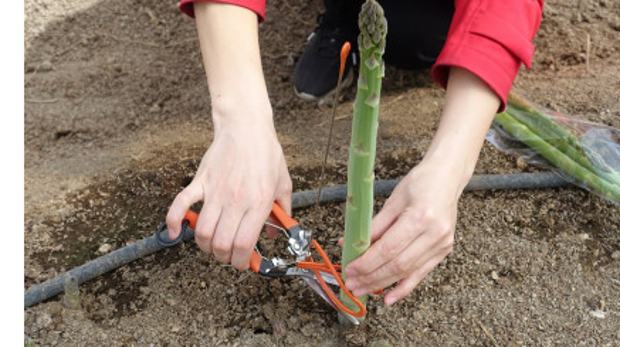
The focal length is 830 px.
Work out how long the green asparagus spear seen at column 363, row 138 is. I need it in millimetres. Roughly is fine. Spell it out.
two hundred fifty-three millimetres

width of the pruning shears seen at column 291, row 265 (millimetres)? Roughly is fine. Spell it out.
fifty-one millimetres

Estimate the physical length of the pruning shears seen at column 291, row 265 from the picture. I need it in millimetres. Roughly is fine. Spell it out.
two hundred thirteen millimetres

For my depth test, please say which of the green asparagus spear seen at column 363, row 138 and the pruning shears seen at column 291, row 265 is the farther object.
the pruning shears

